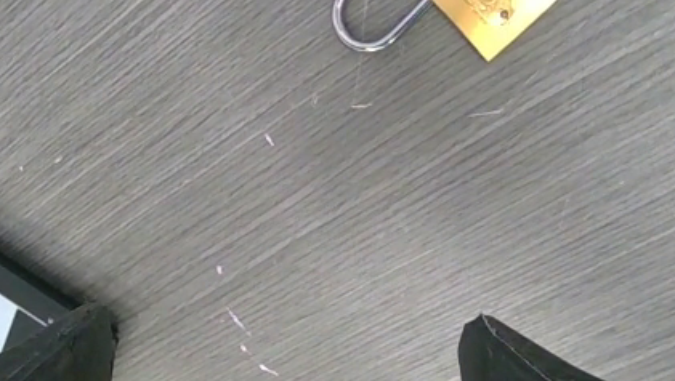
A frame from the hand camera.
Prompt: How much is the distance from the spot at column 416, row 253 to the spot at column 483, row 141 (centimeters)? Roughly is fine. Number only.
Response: 5

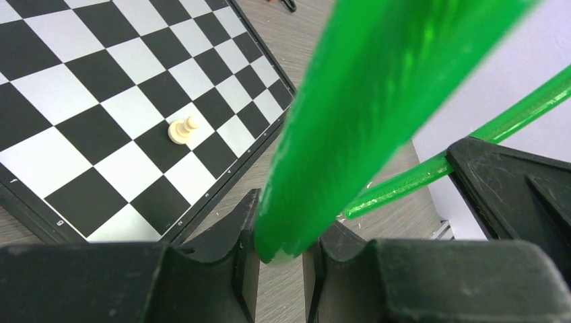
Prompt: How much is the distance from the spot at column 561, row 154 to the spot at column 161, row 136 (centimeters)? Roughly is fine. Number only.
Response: 73

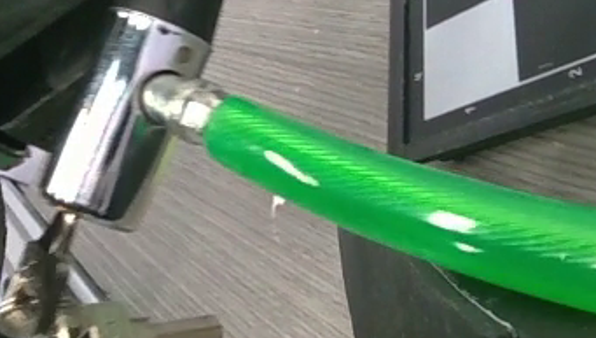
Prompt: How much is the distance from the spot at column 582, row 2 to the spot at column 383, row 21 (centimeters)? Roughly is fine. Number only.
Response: 11

